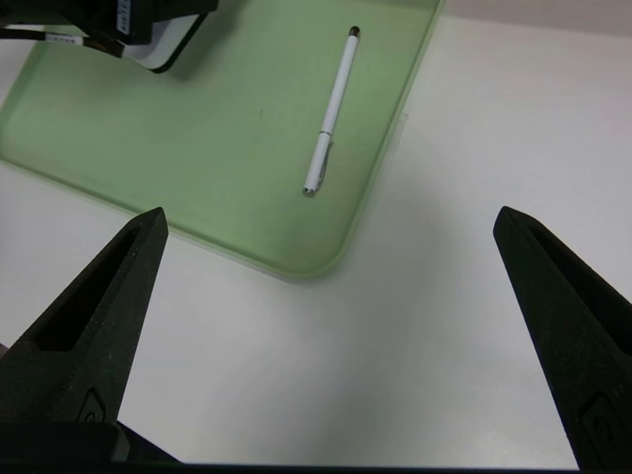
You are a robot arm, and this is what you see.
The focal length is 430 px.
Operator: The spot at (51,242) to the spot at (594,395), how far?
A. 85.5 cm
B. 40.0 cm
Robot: B. 40.0 cm
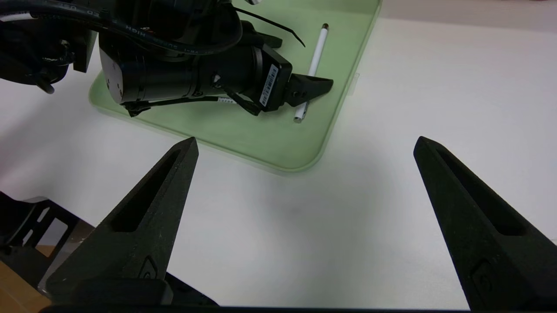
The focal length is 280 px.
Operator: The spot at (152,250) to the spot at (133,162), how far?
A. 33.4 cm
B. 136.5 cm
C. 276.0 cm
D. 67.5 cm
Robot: A. 33.4 cm
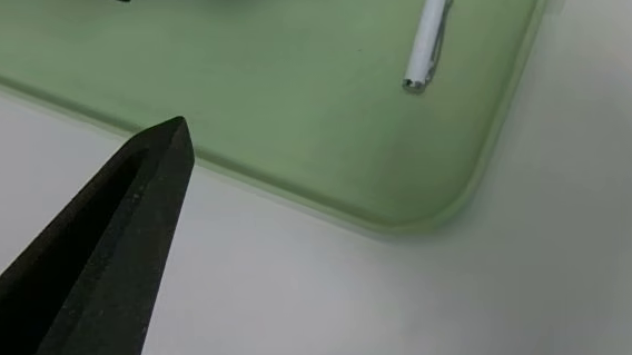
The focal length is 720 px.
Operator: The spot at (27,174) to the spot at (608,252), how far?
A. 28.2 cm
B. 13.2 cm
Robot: A. 28.2 cm
